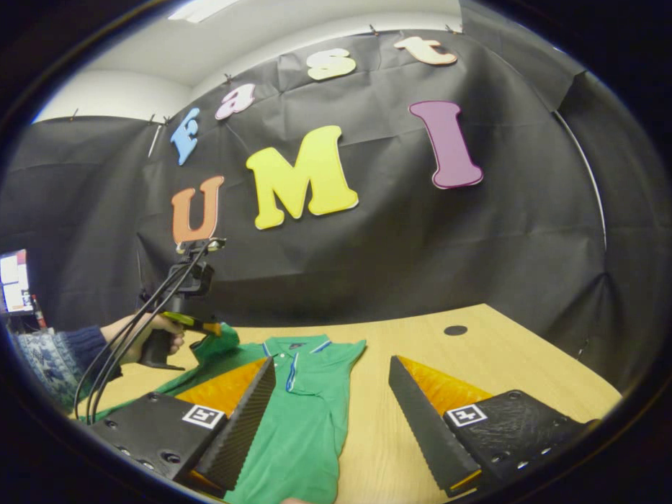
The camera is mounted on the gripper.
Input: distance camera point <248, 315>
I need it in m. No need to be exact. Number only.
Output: 0.74
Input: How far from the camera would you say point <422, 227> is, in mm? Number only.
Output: 585
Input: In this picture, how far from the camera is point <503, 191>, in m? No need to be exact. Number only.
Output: 0.49
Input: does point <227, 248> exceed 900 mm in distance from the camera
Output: No
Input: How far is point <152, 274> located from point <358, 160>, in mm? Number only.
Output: 1037
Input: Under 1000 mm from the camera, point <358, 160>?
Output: Yes
